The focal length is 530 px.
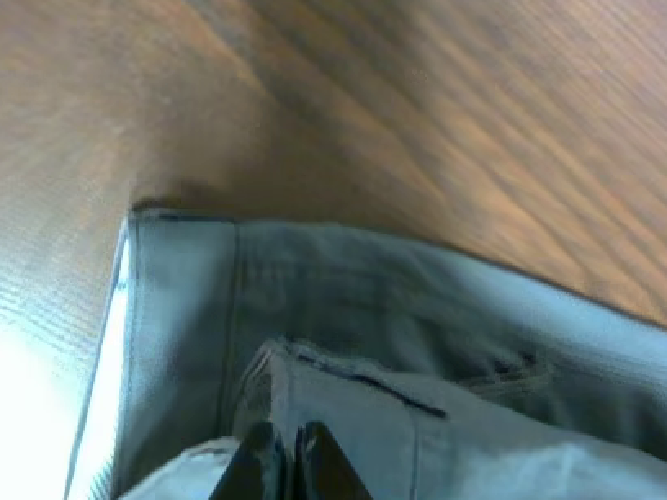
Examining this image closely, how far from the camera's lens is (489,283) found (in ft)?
0.767

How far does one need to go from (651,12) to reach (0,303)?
30.3 centimetres

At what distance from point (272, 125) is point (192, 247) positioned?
0.054 metres

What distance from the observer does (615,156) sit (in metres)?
0.257

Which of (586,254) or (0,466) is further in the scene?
(586,254)

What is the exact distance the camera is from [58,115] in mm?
170

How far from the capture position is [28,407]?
0.170 meters

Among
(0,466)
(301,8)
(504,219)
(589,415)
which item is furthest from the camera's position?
(589,415)

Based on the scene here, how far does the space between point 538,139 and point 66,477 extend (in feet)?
0.762

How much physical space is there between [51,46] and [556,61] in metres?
0.205

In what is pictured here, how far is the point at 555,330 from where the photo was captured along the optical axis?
9.77 inches

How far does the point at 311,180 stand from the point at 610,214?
148 mm

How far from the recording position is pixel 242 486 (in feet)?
0.225

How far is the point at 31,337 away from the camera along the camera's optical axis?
16.9 cm

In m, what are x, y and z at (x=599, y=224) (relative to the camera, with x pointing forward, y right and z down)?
(0.256, 0.122, -0.012)

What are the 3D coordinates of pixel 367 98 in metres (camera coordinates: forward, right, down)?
(0.210, 0.013, -0.059)

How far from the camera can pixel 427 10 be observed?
21.8 centimetres

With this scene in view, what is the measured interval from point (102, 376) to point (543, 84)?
0.711 ft

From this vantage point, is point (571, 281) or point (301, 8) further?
point (571, 281)

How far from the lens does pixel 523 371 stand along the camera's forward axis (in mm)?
243

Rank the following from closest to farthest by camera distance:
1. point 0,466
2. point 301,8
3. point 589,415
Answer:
point 0,466 < point 301,8 < point 589,415

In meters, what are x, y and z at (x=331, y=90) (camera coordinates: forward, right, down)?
(0.205, -0.001, -0.061)

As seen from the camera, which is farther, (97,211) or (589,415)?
(589,415)
